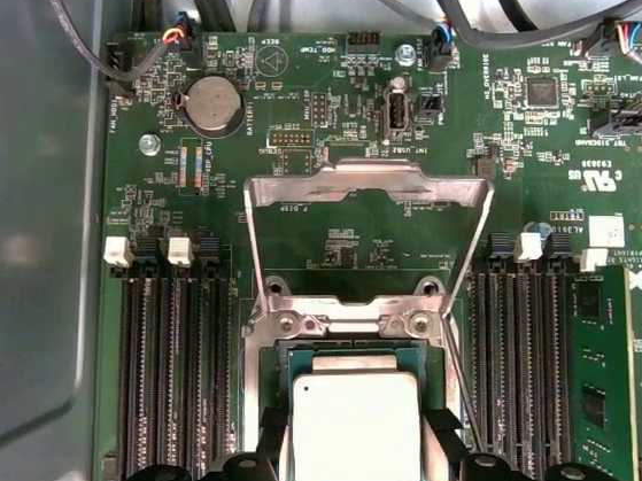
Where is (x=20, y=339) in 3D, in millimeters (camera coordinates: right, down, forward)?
(-83, 27, 125)

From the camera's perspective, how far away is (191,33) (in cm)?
15.8

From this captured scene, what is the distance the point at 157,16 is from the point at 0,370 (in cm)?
14.7

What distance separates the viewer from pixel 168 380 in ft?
0.516

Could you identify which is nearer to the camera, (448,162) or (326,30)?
(448,162)

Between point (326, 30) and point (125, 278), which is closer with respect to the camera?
point (125, 278)

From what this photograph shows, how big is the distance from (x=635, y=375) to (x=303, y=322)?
0.122 m

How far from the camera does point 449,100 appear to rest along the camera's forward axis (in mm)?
171

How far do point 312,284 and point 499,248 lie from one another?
0.065m

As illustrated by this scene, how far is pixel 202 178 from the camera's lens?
0.168 m

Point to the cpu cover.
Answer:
[370,185]

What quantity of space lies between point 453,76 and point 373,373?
0.372 ft

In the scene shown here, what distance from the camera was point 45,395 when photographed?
0.136 metres

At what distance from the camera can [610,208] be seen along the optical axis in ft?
0.546

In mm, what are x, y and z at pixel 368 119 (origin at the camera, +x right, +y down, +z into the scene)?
(18, -45, 170)

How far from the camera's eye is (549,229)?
158 millimetres

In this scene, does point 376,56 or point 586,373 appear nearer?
point 586,373

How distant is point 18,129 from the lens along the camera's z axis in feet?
0.412
